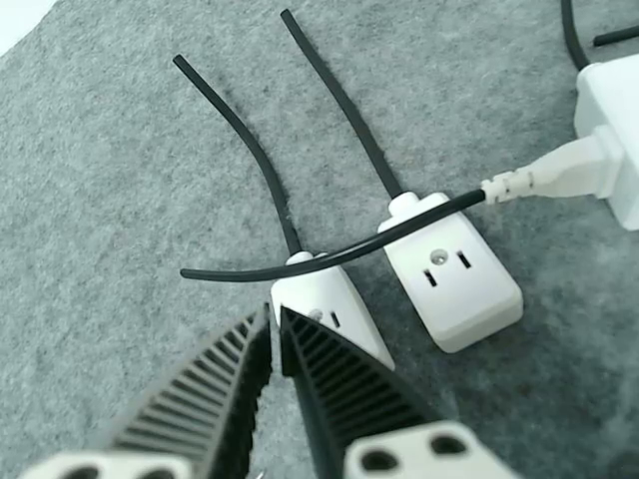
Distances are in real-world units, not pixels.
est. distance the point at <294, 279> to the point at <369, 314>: 3.1 centimetres.
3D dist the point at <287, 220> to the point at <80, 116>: 19.3 centimetres.
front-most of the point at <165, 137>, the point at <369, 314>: The point at <369, 314>.
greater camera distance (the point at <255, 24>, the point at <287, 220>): The point at <255, 24>.
